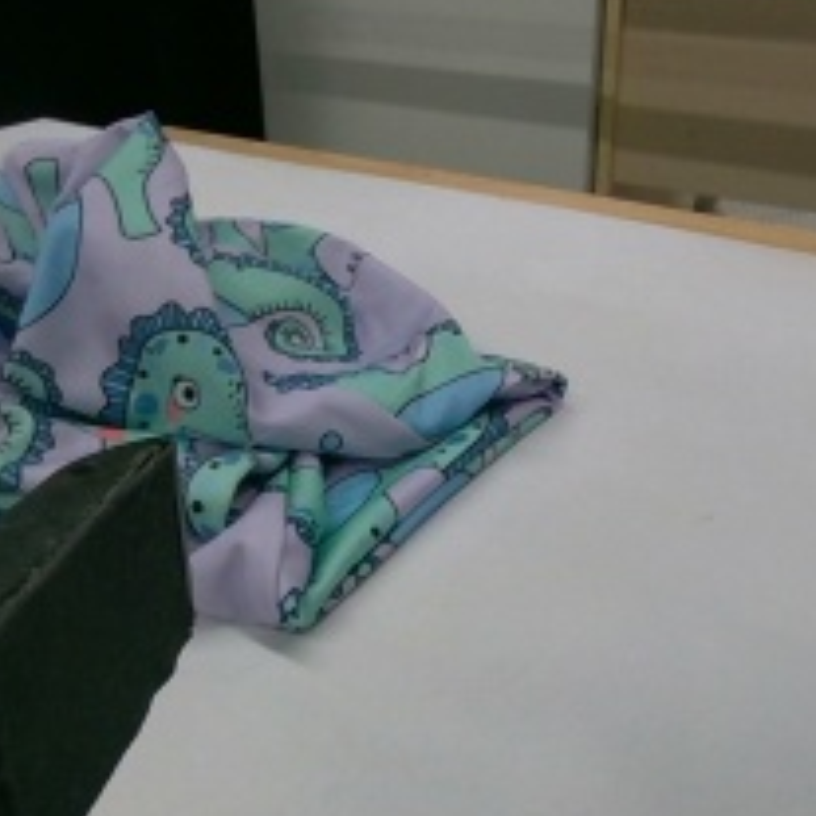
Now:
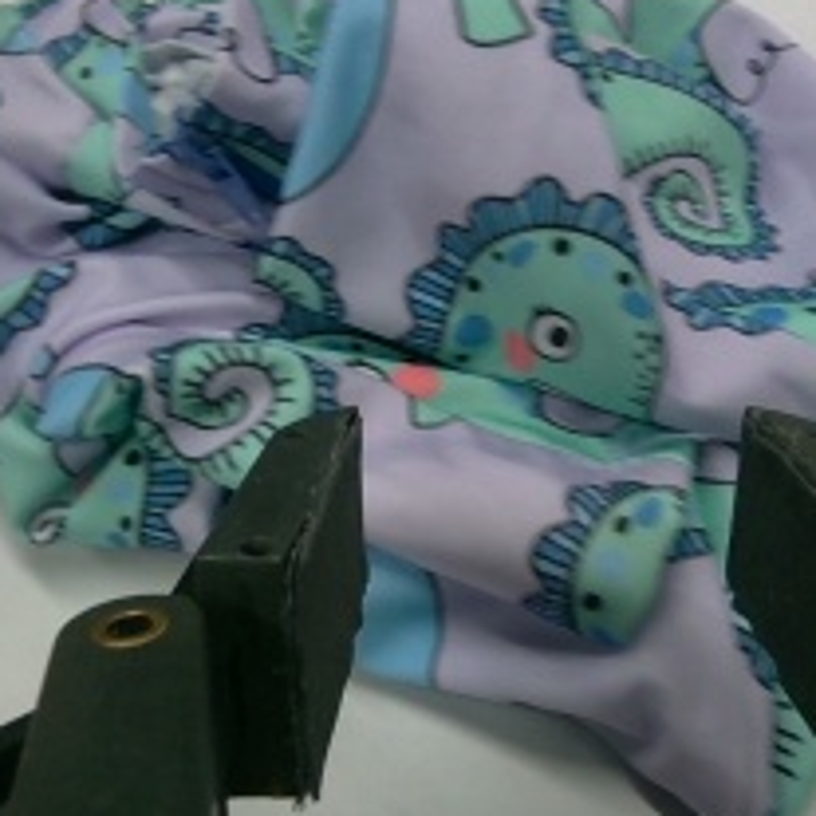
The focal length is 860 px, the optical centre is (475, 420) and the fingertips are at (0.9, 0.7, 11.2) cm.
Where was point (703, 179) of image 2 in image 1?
[310, 324]
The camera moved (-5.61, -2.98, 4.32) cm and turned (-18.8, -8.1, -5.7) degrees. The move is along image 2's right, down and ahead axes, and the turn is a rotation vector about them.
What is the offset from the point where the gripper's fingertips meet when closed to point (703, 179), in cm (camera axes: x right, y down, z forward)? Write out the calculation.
Same point in image 1: (310, 324)
Lens distortion: small
With the camera's turn undone = (310, 324) rotated by (18.8, 8.1, 5.7) degrees = (450, 9)
Disparity in x = 450 - 703 = -253 px
Pixels from centre = 450 - 475 = -25 px
Depth = (focal length * move right - pixels from centre * move ahead) / disparity = (860 * (-5.61) - (-25) * 4.32) / (-253) = (-4824.6 - (-108)) / (-253) = -4716.6 / (-253) = 18.6 cm
Right of the camera = (x - centre x) * depth / focal length = (703 - 475) * 18.6 / 860 = 4.9 cm
Down from the camera = (y - centre y) * depth / focal length = (179 - 420) * 18.6 / 860 = -5.2 cm
From the fingertips = (right, down, depth) - fingertips = (4.9, -5.2, 18.6) - (0.9, 0.7, 11.2) = (4.0, -5.9, 7.4) cm
Between the fingers? no
